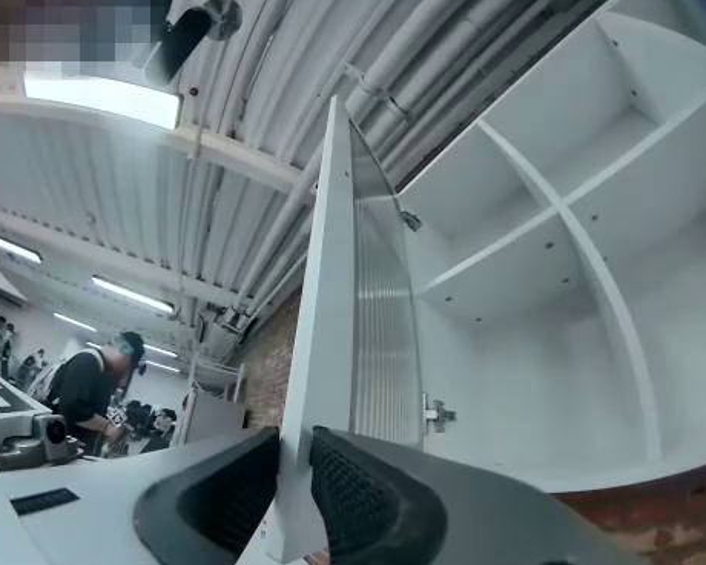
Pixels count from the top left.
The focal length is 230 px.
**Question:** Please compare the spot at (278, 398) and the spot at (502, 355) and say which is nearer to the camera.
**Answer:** the spot at (502, 355)

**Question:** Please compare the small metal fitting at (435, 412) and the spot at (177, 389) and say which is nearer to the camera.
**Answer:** the small metal fitting at (435, 412)

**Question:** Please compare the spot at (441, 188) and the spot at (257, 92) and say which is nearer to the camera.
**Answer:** the spot at (441, 188)

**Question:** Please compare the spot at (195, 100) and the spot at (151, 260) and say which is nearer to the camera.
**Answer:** the spot at (195, 100)

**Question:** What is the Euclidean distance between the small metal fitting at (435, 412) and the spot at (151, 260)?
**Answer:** 3.223 meters

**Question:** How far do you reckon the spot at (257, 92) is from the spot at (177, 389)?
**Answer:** 4.924 meters

